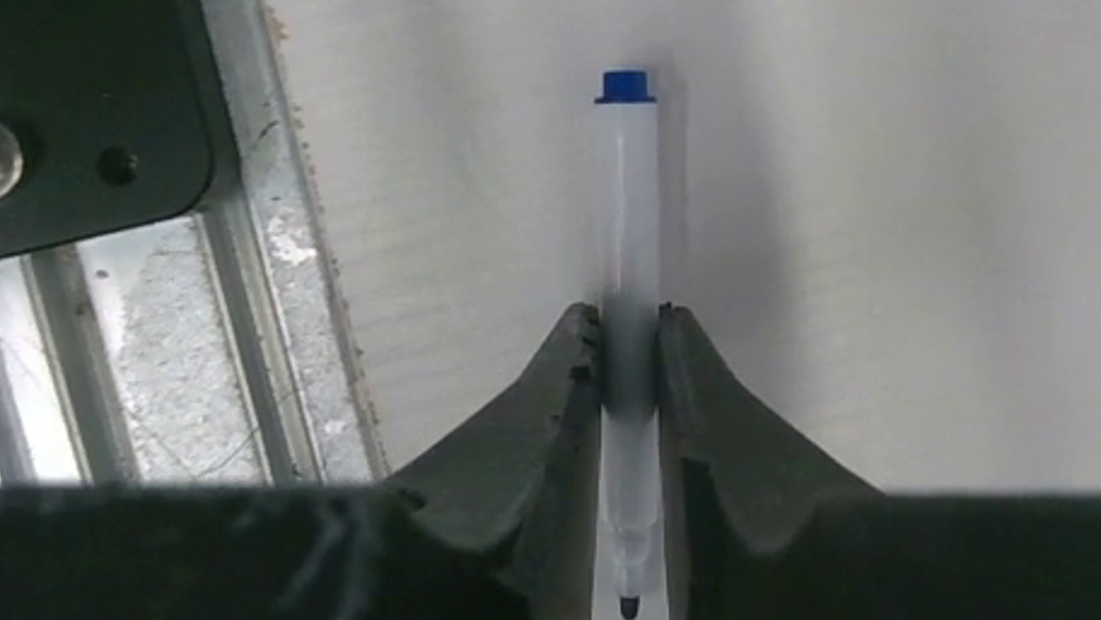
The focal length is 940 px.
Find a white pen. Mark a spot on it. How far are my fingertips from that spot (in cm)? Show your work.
Where the fingertips would meet: pixel (631, 327), depth ≈ 14.9 cm
White pen: pixel (624, 107), depth ≈ 14.0 cm
Ahead = object depth - fingertip depth = 14.0 - 14.9 = -0.9 cm
Right of the fingertips ≈ -0.1 cm
Down from the fingertips ≈ -3.4 cm
Straight-line distance = sqrt(ahead^2 + right^2 + down^2) = sqrt((-0.9)^2 + (-0.1)^2 + (-3.4)^2) = 3.5 cm
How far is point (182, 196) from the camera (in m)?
0.145
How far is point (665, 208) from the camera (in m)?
0.152
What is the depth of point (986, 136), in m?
0.152
